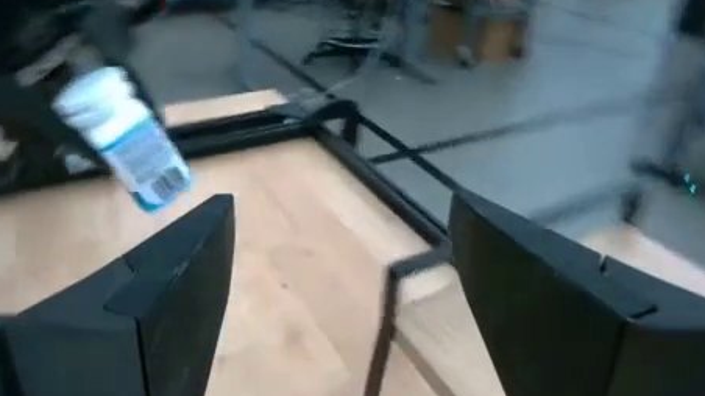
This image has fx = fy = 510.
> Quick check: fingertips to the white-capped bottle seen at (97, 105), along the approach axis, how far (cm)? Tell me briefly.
Looks like 16.2 cm.
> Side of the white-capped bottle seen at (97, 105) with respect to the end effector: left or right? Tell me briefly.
Left, I think.
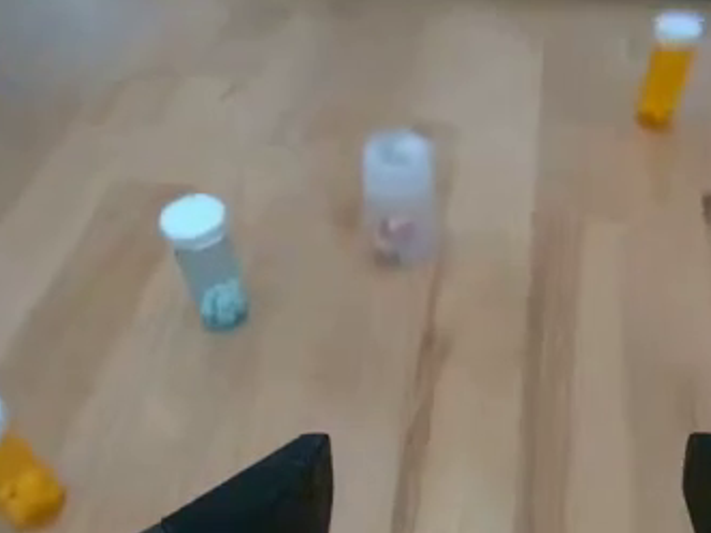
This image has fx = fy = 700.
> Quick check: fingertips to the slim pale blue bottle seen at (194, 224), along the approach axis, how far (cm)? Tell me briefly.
Looks like 18.3 cm.
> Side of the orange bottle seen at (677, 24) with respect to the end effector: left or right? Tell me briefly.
Right, I think.
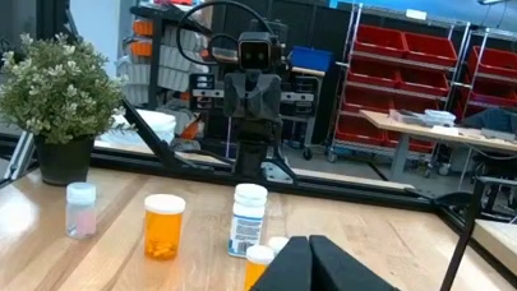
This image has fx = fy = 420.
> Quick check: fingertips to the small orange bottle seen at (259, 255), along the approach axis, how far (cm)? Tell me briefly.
Looks like 24.7 cm.
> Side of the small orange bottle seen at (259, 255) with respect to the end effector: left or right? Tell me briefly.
Left, I think.
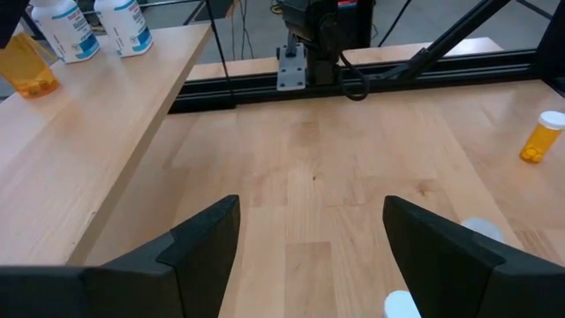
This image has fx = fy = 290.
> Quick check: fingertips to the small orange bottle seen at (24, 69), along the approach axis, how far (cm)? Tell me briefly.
Looks like 20.7 cm.
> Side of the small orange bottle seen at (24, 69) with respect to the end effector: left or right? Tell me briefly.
Left, I think.
